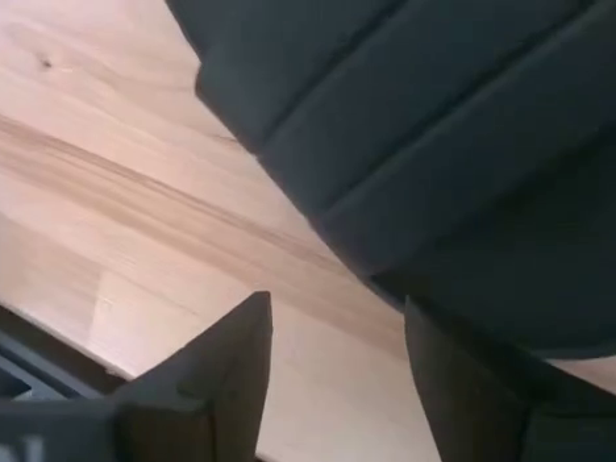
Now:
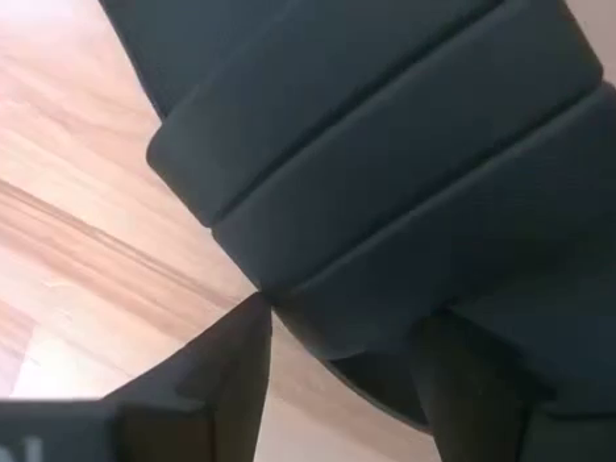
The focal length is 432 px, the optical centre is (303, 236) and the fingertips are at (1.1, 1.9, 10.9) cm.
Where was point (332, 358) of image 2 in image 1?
[370, 273]
